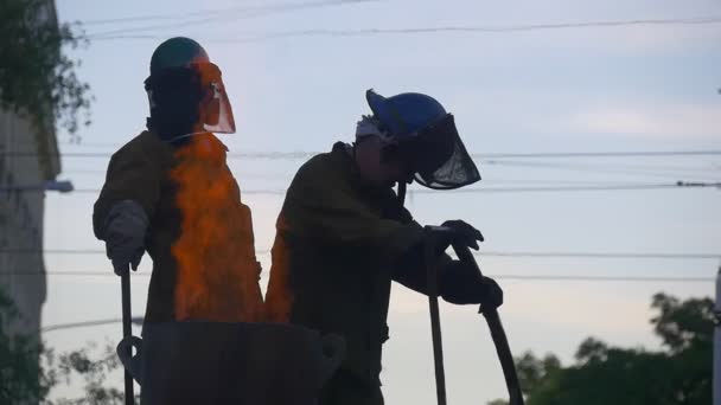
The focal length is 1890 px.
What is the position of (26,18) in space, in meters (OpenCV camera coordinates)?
(-4.91, -2.71, 27.78)

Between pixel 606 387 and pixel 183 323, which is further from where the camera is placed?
pixel 606 387

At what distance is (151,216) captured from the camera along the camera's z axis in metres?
6.86

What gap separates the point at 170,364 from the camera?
622 cm

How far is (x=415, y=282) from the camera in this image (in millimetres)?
7273

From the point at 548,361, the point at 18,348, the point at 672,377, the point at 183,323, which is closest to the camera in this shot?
the point at 183,323

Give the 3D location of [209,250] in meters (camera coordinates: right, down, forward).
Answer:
(-0.57, 0.18, 7.09)

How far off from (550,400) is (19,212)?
22745 millimetres

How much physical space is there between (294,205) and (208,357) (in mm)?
941

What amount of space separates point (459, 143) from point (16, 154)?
4476 cm

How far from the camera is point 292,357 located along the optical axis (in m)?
6.32

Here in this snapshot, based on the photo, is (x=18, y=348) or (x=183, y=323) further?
(x=18, y=348)

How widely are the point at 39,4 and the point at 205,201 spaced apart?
2120 cm

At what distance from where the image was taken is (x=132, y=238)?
6520 millimetres

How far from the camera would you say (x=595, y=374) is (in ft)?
149

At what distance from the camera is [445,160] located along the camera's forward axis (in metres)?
6.77

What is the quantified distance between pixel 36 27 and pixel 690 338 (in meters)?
20.0

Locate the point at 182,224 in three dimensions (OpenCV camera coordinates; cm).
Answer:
(-67, 8, 704)

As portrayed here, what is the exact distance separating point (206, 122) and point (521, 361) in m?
45.4

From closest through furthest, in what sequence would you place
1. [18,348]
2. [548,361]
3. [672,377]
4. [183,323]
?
[183,323] → [18,348] → [672,377] → [548,361]

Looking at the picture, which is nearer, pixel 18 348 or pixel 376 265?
pixel 376 265

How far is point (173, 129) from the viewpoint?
284 inches

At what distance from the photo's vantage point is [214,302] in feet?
22.8
